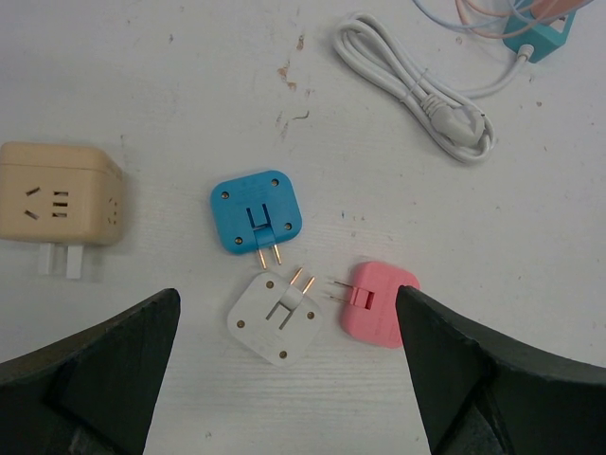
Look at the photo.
- If this image were displayed normally, would the beige cube socket at pixel (62, 191) show up on the right or left half?
- Left.
- Which direction, right or left as seen by the camera, moves the pink plug at pixel (369, 318) horizontally farther from the beige cube socket at pixel (62, 191)?
- Right.
- If the photo were flipped upside down, which of the pink plug at pixel (369, 318) or the round blue socket at pixel (256, 208) would end up nearer the bottom edge?
- The round blue socket.
- If the photo is trimmed a little at a time from the top, which of the beige cube socket at pixel (62, 191) or the pink plug at pixel (369, 318) gets cut off first?
- The beige cube socket.
- If I want to set a napkin beside the round blue socket at pixel (256, 208) on the side facing the pink plug at pixel (369, 318), which side of the round blue socket at pixel (256, 208) is that in the image, right or left?
- Right.
